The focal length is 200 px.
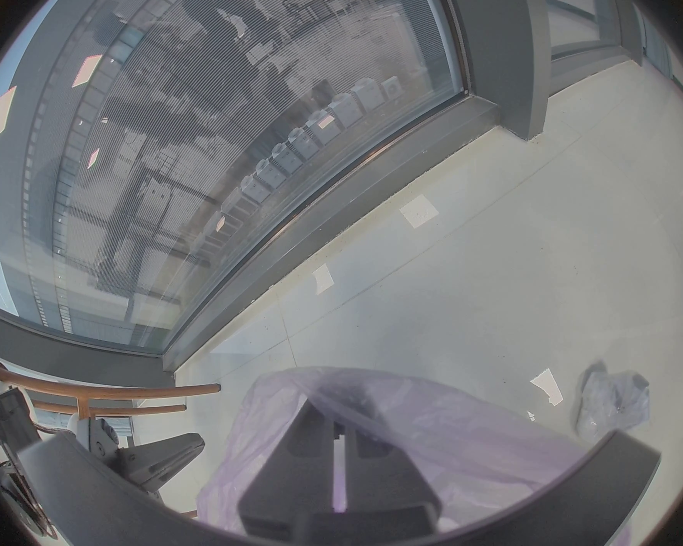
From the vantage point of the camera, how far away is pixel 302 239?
1.372ft

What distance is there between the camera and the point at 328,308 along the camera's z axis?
1.207ft

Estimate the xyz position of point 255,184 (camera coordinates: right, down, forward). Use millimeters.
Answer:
(-178, -185, 375)

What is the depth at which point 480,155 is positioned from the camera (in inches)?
11.79

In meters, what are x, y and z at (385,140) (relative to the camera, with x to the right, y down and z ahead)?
(0.087, -0.265, 0.350)

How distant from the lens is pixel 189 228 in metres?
0.374

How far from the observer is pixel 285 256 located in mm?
435

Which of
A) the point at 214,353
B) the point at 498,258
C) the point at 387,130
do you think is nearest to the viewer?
the point at 498,258

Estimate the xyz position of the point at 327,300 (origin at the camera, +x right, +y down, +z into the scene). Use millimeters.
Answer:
(-26, 51, 374)

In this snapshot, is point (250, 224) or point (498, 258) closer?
point (498, 258)

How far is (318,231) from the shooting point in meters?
0.410

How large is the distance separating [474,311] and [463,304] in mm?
19

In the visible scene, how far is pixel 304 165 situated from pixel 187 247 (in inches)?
13.39

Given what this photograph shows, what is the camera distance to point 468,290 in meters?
0.260

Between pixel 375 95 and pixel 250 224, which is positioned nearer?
pixel 375 95

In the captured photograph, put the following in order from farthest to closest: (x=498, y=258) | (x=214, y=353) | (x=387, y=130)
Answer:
1. (x=214, y=353)
2. (x=387, y=130)
3. (x=498, y=258)

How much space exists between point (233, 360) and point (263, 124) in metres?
0.549

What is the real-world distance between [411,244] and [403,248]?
0.015 m

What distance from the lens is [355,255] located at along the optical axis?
0.370 meters

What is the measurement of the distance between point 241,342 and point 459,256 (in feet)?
1.726

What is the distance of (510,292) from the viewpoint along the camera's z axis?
22.9cm

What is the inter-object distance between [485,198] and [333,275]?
308 mm

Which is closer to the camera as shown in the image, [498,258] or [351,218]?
[498,258]
